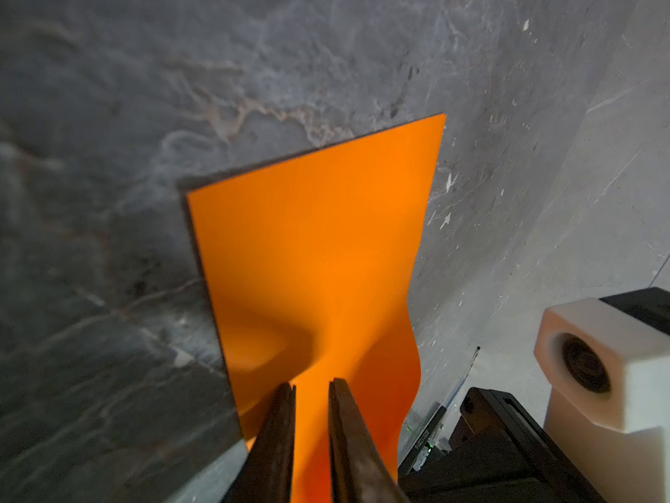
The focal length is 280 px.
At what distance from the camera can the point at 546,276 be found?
60.7cm

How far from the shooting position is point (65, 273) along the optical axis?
3.7 centimetres

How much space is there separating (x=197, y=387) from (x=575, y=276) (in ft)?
2.330

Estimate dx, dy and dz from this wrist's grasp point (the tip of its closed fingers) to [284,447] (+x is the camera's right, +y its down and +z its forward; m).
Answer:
(-0.004, 0.001, -0.021)

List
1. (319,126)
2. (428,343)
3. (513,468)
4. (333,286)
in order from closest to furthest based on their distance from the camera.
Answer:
(319,126) → (333,286) → (513,468) → (428,343)

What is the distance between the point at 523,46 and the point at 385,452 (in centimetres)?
21.5

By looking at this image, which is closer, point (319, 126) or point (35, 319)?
point (35, 319)

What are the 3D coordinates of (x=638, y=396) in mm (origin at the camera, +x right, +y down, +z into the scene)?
(92, 41, 96)

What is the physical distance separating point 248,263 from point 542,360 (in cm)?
13.2

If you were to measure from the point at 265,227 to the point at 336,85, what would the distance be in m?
0.034

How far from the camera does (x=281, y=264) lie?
6.9 cm

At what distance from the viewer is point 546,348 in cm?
12.6

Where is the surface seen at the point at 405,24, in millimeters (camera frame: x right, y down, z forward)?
(18, -54, 71)

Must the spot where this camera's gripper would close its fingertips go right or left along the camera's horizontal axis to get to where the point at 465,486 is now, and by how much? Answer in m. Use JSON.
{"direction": "right", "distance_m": 0.063}

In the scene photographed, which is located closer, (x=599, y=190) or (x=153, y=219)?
(x=153, y=219)

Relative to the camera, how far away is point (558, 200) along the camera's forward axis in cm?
57.0

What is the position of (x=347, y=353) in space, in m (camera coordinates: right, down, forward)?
(0.005, 0.040, 0.121)

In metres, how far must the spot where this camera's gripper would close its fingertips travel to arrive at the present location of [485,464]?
0.091

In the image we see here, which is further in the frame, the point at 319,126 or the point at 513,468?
the point at 513,468

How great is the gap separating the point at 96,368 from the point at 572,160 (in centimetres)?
71.1

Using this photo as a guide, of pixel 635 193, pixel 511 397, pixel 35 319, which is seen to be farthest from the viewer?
pixel 635 193

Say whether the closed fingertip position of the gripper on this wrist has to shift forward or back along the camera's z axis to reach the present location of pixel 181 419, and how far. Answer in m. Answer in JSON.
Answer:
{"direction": "back", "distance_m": 0.031}

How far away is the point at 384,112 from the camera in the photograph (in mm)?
78

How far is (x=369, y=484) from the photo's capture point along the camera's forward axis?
63 mm

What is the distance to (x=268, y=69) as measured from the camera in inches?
1.89

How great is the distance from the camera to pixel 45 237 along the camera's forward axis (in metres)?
0.034

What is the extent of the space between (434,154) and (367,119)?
46 millimetres
